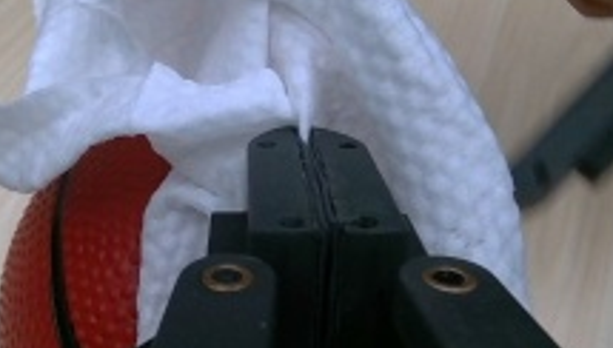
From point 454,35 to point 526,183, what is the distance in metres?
0.222

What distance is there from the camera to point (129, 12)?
0.347 ft

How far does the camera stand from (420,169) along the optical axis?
0.099 m

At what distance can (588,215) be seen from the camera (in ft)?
0.905

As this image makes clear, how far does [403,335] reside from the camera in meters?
0.070

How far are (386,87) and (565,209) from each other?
0.675ft

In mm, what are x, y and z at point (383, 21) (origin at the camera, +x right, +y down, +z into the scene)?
(11, -23, 94)

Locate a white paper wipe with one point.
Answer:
(332, 24)

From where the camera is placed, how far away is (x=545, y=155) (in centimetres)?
12.5

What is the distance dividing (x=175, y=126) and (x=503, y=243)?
57 mm

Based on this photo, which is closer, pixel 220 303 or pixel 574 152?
pixel 220 303

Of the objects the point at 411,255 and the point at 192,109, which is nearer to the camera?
the point at 411,255

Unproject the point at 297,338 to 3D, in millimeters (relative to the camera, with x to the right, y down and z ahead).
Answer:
(-1, 21, 80)

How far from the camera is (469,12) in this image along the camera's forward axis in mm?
345

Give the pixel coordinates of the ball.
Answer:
(81, 249)

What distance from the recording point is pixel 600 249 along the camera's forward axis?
0.875 ft

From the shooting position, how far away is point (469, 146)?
98mm

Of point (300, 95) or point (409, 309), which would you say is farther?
point (300, 95)
